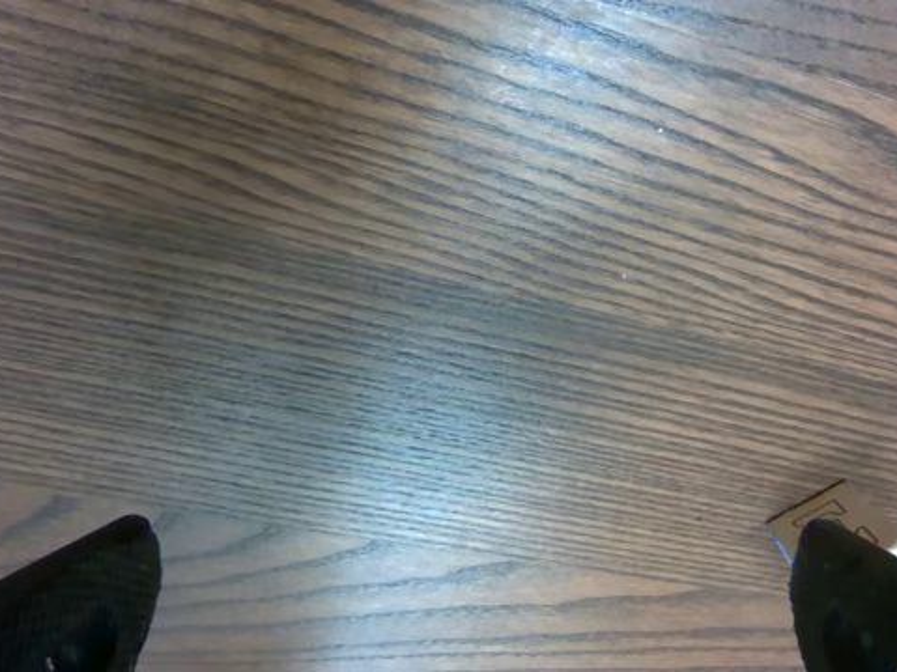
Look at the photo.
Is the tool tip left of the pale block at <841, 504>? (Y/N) Y.
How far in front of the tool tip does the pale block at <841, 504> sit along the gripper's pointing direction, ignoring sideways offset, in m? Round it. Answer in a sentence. The fingertips would draw level with the pale block at <841, 504> after a forward move of 0.08 metres.
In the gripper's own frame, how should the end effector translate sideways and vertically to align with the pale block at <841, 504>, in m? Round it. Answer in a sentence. The alignment correction needed for the pale block at <841, 504> in the gripper's own frame is 0.12 metres to the right and 0.06 metres down.
